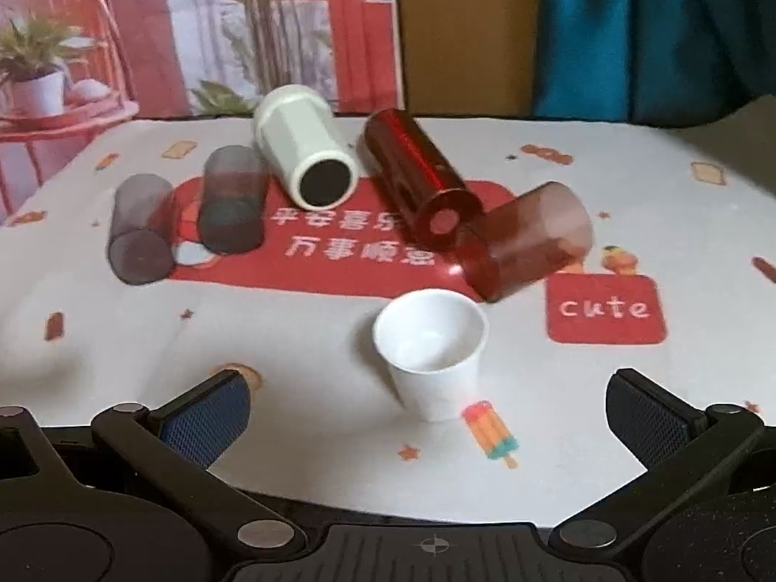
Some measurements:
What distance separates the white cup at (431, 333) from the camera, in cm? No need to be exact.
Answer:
36 cm
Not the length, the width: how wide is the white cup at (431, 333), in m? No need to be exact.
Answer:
0.06 m
